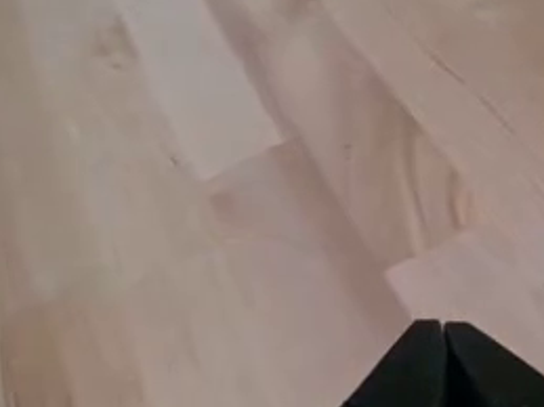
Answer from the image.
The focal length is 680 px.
**Relative to the spot at column 496, row 145, how far back does the table at column 127, row 170 sit in metres?**
0.046

**Find the real distance, not the image one, between the table at column 127, row 170 and the spot at column 429, row 129. (in metres)**
0.133

**Tell me how far into the scene the spot at column 389, row 3 sits, measured from the camera. (in metres)**
0.335

